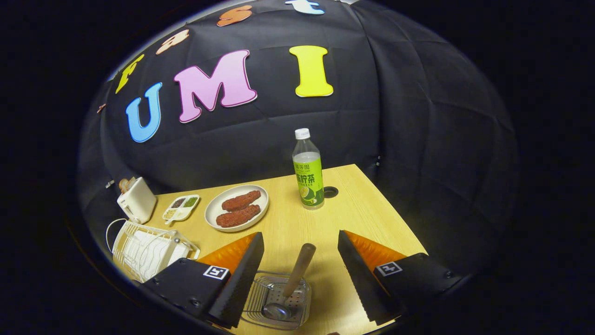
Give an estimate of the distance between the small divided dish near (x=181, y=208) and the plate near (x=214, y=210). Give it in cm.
17.0 cm
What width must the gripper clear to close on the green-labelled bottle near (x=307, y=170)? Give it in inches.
2.3 in
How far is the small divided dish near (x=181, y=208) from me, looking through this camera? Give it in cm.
41.1 cm
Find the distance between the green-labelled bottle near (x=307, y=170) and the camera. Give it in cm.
31.5 cm
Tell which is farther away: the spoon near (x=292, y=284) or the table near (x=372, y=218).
The table
